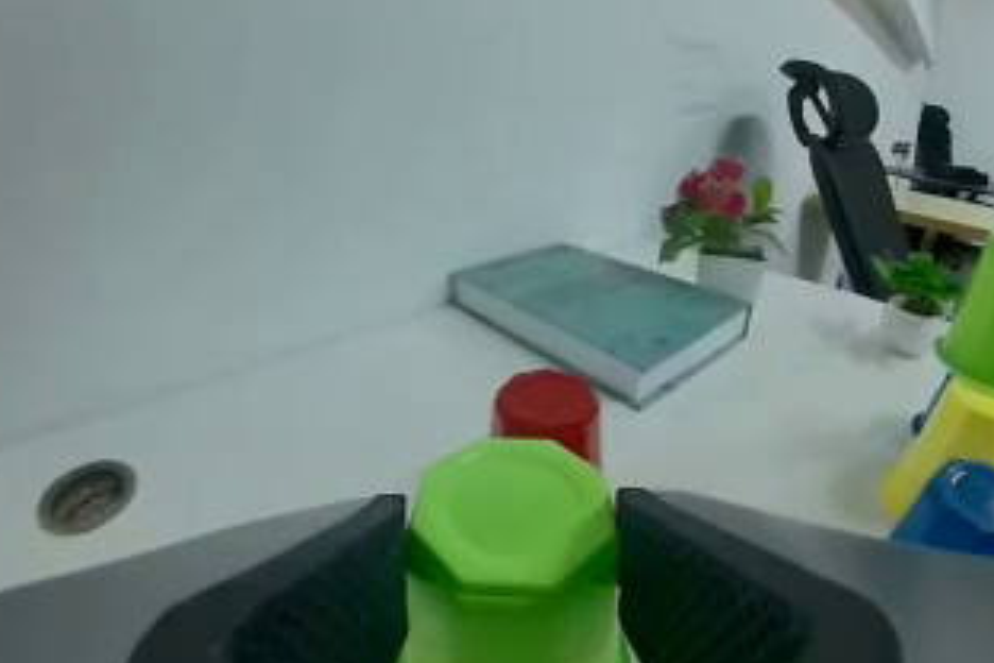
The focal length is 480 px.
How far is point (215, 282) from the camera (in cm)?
34.1
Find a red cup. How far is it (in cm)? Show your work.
Pixel: (546, 403)
Edges: (499, 393), (597, 423)
Size in the image = √((597 - 499)² + (423 - 393)²) = 102 px
True size ≈ 4.6 cm
Depth = focal length · true size / size in the image = 480 · 4.6 / 102 = 21.6 cm
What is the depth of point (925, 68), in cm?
304.1
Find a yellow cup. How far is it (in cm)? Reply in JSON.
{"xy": [947, 435], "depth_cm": 19.2}
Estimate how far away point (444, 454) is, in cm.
28.8
